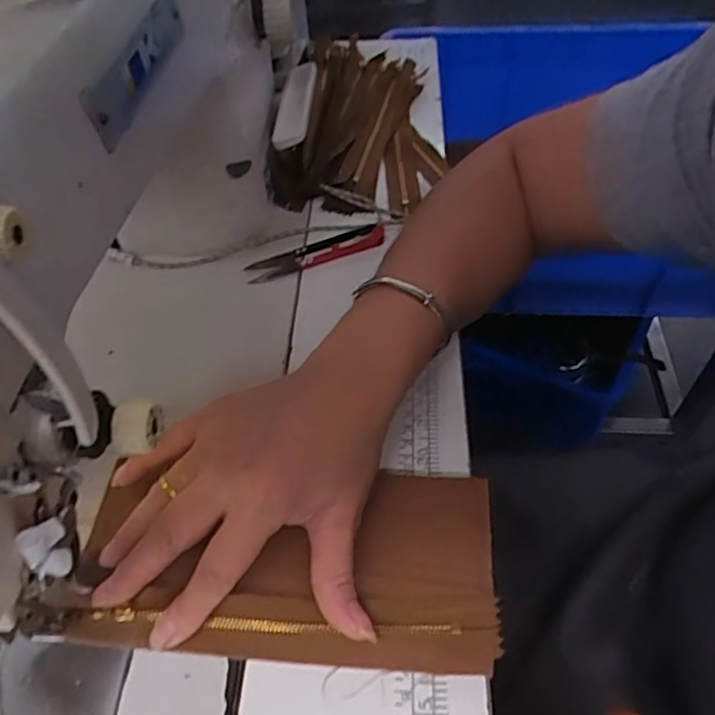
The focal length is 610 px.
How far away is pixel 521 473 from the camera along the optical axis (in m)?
0.55

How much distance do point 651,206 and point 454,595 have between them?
22.6 centimetres

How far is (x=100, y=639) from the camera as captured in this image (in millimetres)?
289

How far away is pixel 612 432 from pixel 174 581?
0.90 meters

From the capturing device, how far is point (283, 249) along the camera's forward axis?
0.46 metres

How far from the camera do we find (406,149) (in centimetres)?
52.6

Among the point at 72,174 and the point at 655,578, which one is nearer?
the point at 72,174

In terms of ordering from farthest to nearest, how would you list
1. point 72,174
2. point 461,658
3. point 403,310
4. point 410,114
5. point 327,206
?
point 410,114 > point 327,206 > point 403,310 > point 461,658 > point 72,174

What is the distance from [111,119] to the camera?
0.23 meters

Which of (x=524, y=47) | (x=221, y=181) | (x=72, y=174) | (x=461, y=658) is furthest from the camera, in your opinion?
(x=524, y=47)

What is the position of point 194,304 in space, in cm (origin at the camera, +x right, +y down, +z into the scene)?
(-11.6, -3.7, 43.2)

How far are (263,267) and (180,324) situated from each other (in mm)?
74

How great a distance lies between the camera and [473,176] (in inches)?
15.35

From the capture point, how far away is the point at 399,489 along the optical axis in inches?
13.04

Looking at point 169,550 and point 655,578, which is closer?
point 169,550

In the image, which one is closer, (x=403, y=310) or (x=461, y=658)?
(x=461, y=658)

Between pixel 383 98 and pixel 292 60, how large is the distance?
9.7cm

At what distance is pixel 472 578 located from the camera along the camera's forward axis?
298mm

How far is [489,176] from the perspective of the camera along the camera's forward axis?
0.38 meters

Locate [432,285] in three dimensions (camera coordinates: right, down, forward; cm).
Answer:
(4.2, -4.1, 34.4)

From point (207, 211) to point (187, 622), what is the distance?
27.1cm

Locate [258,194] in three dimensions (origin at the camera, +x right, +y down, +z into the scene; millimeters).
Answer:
(-74, -122, 455)

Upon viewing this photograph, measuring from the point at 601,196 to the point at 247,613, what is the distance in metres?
0.29
